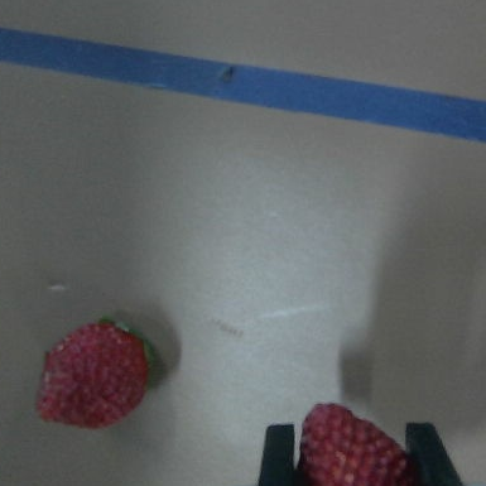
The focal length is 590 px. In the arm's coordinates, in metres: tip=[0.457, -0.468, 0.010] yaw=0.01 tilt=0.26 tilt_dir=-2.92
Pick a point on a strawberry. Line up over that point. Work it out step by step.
Strawberry: pixel (355, 468)
Going straight down, the gripper lands at: (350, 461)
Offset right in the image ≈ 0.006 m
Offset up in the image ≈ 0.015 m
Image right, in the arm's axes = (cos(yaw), sin(yaw)) = (cos(0.01), sin(0.01)) = (1.000, 0.010)
Image up, in the arm's axes = (-sin(yaw), cos(yaw)) = (-0.010, 1.000)
Move = offset right × image right + offset up × image up = 0.006 × (1.000, 0.010) + 0.015 × (-0.010, 1.000) = (0.006, 0.015) m
New position = tip + move = (0.457, -0.468) + (0.006, 0.015) = (0.463, -0.453) m
Distance to move = √(0.006² + 0.015²) = 0.016 m
Lined up to begin with (within 0.02 m)? 0.016 < 0.02, so yes
